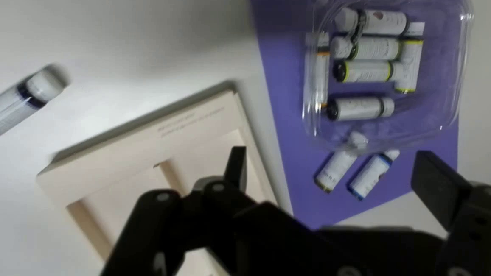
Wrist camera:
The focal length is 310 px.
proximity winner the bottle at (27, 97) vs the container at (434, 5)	bottle
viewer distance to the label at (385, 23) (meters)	0.33
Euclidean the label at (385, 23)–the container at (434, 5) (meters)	0.09
